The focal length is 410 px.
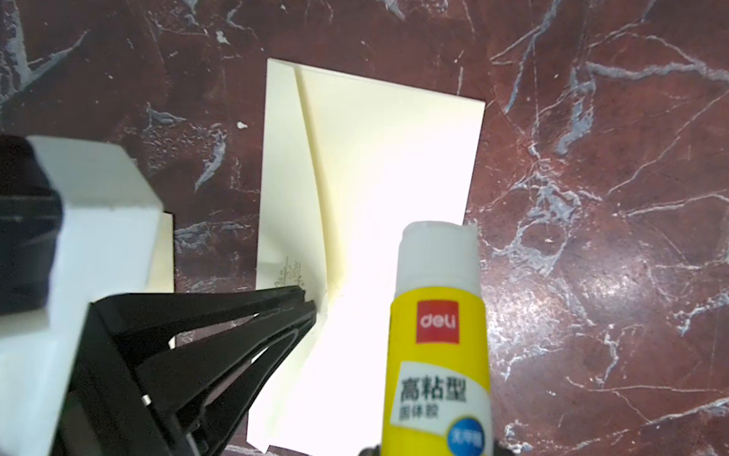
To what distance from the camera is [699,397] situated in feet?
0.625

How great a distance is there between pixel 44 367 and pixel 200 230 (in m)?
0.146

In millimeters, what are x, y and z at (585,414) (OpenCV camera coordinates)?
(123, 97, 213)

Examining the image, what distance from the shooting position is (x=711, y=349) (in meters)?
0.183

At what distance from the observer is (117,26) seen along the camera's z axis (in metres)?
0.244

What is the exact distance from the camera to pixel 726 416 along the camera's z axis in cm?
18.8

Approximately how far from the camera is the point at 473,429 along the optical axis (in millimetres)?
81

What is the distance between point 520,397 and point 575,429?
3.6 centimetres

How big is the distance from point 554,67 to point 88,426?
214 millimetres

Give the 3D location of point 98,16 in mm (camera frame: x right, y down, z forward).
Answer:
(-136, -103, 246)

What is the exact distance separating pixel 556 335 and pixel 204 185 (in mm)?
209

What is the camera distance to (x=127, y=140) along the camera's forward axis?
26.0 centimetres

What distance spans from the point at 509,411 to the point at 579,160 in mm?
137

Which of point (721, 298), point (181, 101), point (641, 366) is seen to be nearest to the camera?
point (721, 298)

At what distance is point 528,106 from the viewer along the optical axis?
185mm

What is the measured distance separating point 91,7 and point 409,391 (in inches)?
10.21

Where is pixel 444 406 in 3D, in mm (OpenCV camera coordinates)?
(17, 34, 82)

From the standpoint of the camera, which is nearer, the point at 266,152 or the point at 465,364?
the point at 465,364

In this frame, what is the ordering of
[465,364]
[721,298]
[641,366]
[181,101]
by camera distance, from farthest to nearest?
[181,101]
[641,366]
[721,298]
[465,364]

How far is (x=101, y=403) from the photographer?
14.8 centimetres

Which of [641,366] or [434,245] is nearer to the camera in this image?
[434,245]

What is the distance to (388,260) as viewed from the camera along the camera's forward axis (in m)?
0.227

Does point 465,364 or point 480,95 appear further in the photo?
point 480,95
